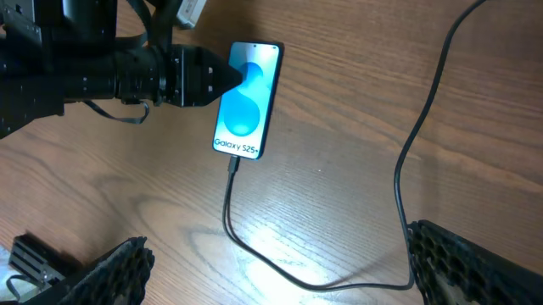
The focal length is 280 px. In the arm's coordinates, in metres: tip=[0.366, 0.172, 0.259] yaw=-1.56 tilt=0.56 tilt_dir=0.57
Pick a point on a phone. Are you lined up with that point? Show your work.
Phone: pixel (243, 115)
Going straight down, the gripper lands at: (336, 188)
Error right in the image ≈ -0.123 m
Error up in the image ≈ 0.096 m
Image right, in the arm's axes = (cos(yaw), sin(yaw)) = (cos(-1.56), sin(-1.56)) = (0.011, -1.000)
Image up, in the arm's axes = (-sin(yaw), cos(yaw)) = (1.000, 0.011)
Move = error right × image right + error up × image up = -0.123 × (0.011, -1.000) + 0.096 × (1.000, 0.011) = (0.095, 0.124) m
New position = tip + move = (0.366, 0.172) + (0.095, 0.124) = (0.461, 0.296) m
Length of the move = √(0.095² + 0.124²) = 0.156 m
Lined up (within 0.02 m)? 0.156 ≥ 0.02, so no
